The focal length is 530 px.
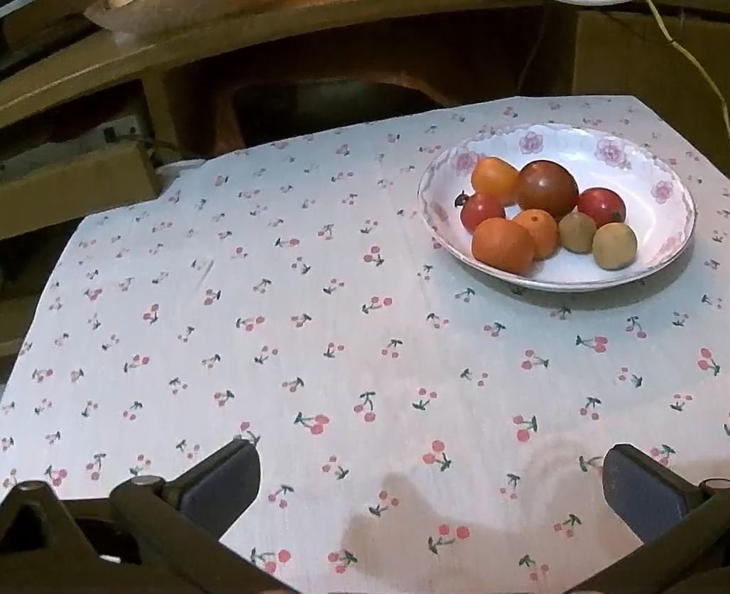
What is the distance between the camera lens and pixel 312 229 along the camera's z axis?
0.376m

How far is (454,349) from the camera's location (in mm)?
282

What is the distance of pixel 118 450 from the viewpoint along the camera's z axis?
26.2 cm

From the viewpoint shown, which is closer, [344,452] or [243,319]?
[344,452]

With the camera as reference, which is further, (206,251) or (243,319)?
(206,251)

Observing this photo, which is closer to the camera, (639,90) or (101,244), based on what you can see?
(101,244)

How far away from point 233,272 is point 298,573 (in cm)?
21.0

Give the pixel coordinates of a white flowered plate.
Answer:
[654, 247]

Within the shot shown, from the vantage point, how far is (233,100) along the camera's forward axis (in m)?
0.498

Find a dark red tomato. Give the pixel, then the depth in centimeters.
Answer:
(547, 187), 31.0 centimeters

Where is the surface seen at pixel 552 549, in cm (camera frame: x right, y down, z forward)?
(7.6, 10.6, 19.3)

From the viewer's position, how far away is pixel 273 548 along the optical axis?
21.4 centimetres

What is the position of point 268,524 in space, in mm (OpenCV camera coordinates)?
(-46, 102, 223)

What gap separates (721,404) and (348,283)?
0.751 ft

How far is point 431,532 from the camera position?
0.690 ft

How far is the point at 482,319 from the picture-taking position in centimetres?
29.3

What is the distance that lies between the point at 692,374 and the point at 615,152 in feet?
0.613

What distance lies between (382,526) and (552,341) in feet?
0.441

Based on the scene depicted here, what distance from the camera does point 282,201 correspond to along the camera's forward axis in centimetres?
40.8
